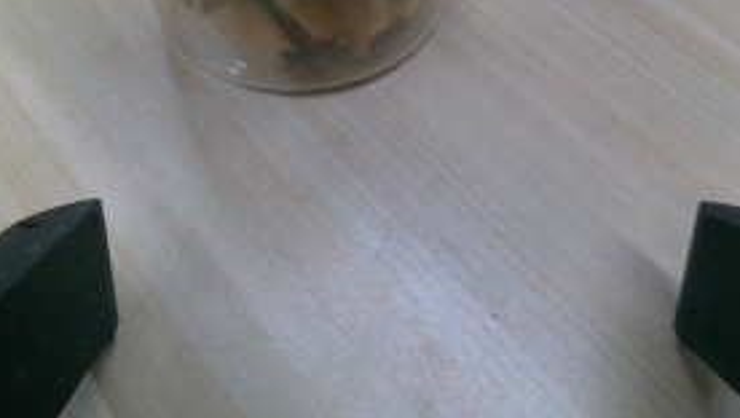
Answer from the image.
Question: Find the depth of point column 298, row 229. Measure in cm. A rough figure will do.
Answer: 10 centimetres

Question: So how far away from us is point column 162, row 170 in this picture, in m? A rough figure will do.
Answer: 0.11 metres

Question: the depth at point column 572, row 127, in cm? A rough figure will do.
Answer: 12 centimetres

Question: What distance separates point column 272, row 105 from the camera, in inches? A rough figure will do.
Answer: 5 inches

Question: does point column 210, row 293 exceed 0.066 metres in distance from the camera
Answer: yes

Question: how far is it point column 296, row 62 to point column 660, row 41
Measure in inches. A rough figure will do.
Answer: 3 inches

